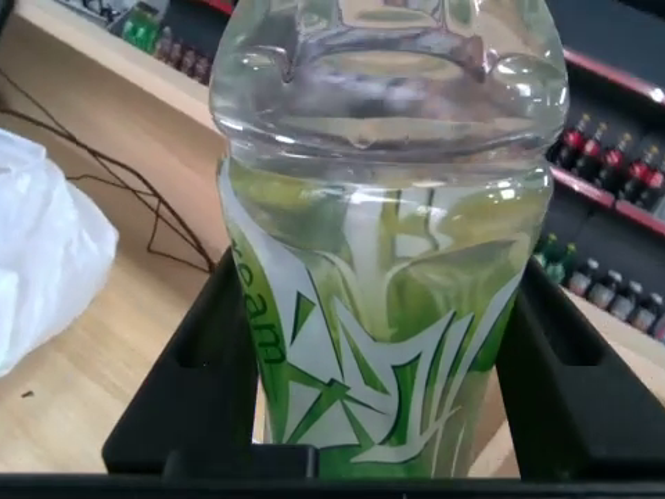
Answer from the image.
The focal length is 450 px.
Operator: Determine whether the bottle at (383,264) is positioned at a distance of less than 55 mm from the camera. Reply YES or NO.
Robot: NO
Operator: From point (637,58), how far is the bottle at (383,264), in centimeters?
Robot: Roughly 234.2 cm
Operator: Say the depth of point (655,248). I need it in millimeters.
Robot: Roughly 1703 mm
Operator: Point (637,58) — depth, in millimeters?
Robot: Roughly 1868 mm
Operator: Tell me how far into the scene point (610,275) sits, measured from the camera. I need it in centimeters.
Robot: Roughly 162.0 cm
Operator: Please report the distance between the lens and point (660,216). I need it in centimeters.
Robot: Roughly 169.4 cm
